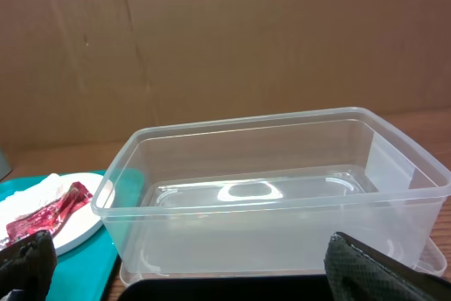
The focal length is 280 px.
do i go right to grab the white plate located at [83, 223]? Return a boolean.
false
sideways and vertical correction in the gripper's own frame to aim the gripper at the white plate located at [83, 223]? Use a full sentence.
The in-plane displacement from the gripper axis to the white plate located at [83, 223] amounts to 14.8cm left and 19.3cm down.
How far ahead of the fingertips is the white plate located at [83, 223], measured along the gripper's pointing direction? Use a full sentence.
Moving straight along its axis, the tool tip reaches the level of the white plate located at [83, 223] after 23.6cm.
